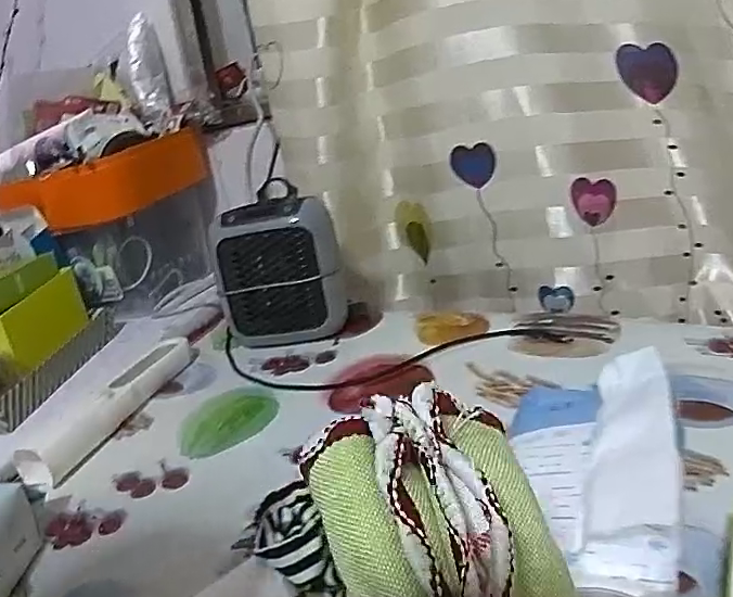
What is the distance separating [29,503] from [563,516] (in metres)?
0.356

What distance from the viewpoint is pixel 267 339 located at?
24.75 inches

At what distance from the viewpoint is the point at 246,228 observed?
0.591 m

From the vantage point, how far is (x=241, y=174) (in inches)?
35.01

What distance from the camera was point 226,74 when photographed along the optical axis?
2.930 ft

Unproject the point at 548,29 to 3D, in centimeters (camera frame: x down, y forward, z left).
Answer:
(-27.1, 60.2, -16.5)

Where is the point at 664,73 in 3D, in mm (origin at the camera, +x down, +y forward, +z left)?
(-237, 589, -279)

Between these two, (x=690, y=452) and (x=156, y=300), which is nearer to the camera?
(x=690, y=452)

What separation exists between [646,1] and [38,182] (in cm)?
71.2

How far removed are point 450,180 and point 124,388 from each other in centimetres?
37.2

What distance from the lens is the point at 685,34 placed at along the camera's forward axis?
548 mm

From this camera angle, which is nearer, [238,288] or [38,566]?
[38,566]

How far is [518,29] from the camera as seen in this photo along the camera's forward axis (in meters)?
0.608

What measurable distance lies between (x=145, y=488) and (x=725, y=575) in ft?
1.246

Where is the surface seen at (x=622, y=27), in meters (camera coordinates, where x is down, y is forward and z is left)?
(-0.277, 0.583, -0.235)

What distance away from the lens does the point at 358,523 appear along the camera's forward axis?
120mm

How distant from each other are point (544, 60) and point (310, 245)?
290 millimetres

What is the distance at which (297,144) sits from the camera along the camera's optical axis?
703 millimetres

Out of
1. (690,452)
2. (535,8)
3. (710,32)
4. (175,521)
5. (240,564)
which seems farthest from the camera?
(535,8)

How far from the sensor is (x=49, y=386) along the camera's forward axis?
67.4cm

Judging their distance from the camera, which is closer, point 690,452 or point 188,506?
point 690,452

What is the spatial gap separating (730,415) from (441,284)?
385 millimetres

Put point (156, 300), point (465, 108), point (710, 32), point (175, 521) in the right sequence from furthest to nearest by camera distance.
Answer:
point (156, 300)
point (465, 108)
point (710, 32)
point (175, 521)
